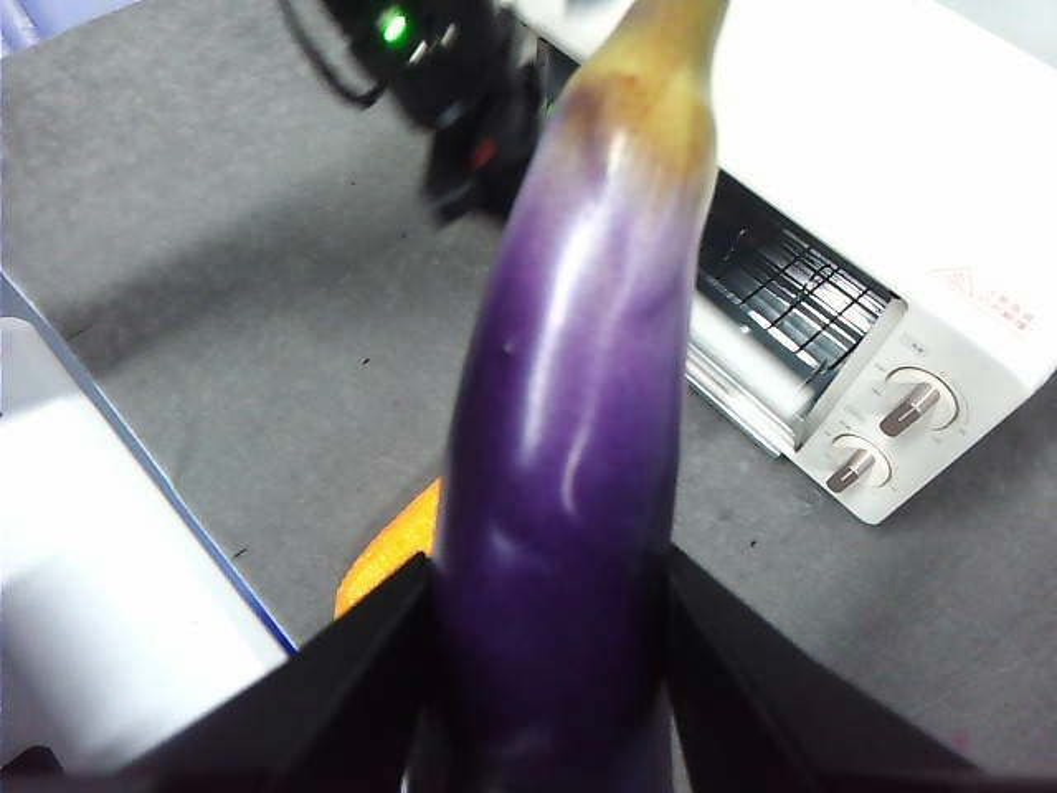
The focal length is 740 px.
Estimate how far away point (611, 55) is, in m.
0.104
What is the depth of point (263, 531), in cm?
48.2
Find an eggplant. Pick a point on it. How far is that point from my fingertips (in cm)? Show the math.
Where the fingertips would meet: pixel (547, 573), depth ≈ 12.3 cm
Eggplant: pixel (564, 441), depth ≈ 9.3 cm
Ahead = object depth − fingertip depth = 9.3 − 12.3 = -3.0 cm
Right of the fingertips ≈ 0.2 cm
Down from the fingertips ≈ -2.4 cm
Total distance = √(ahead² + right² + down²) = √((-3.0)² + 0.2² + (-2.4)²) = 3.8 cm
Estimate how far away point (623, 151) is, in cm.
9.7
